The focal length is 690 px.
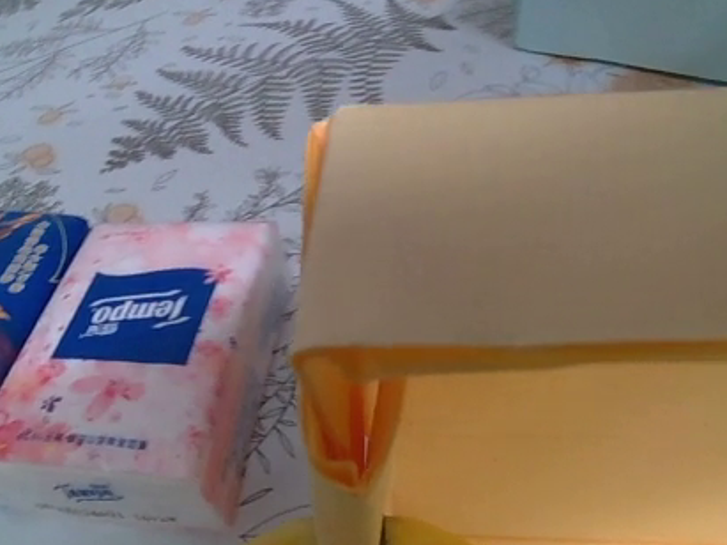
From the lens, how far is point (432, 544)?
8.2cm

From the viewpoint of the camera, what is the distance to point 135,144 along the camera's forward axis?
259mm

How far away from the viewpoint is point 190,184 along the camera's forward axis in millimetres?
238

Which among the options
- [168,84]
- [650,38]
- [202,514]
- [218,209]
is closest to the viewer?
[202,514]

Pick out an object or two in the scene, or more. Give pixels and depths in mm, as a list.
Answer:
- box [602,236]: 58 mm

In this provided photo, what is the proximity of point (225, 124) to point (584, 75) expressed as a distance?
0.136 m

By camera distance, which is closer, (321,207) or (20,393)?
(321,207)

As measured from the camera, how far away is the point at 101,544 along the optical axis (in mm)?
148

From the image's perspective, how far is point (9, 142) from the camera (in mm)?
268

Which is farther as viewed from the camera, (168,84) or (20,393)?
(168,84)

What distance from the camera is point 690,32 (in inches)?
9.63

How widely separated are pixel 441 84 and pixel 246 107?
0.075 m

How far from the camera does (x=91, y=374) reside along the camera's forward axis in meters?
0.146

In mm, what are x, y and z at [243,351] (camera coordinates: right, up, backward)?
(-27, -18, -155)

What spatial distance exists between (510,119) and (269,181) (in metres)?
0.173

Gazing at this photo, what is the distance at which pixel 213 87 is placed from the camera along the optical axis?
28.2 centimetres

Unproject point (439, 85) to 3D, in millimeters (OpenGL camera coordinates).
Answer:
(29, 71, -267)
